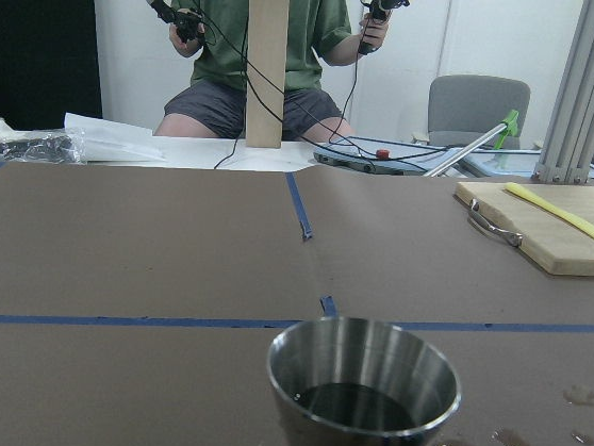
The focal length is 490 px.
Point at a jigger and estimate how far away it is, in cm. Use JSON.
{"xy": [365, 391], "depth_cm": 14.6}
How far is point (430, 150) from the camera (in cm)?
122.8
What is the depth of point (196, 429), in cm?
26.0
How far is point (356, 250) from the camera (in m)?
0.478
